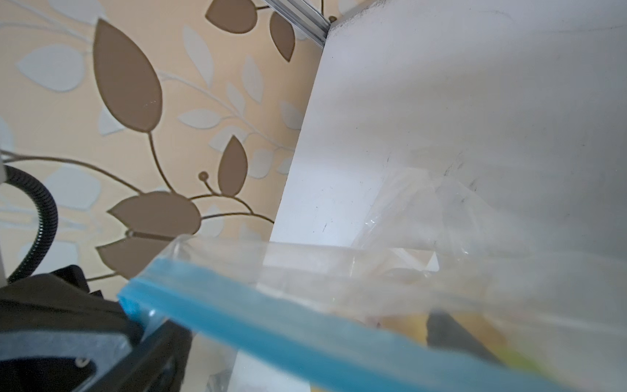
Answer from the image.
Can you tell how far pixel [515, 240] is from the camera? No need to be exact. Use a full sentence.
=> Pixel [515, 240] has a depth from the camera of 0.19 metres.
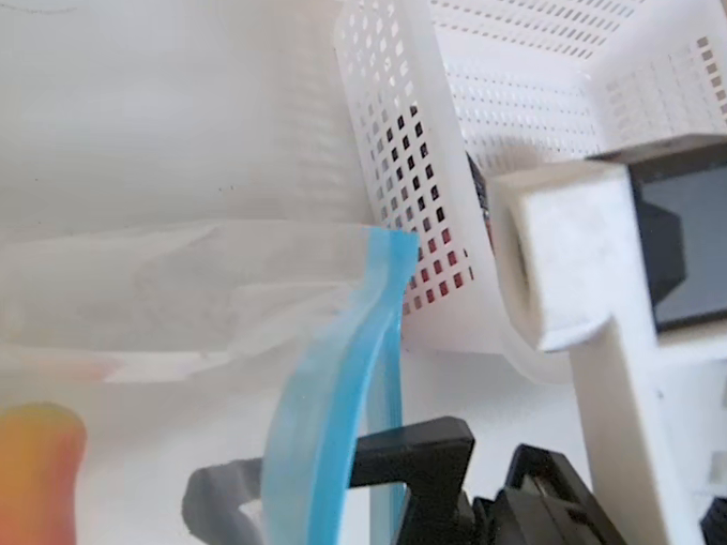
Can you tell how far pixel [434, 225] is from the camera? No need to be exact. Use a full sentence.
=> Pixel [434, 225] has a depth from the camera of 0.35 metres.
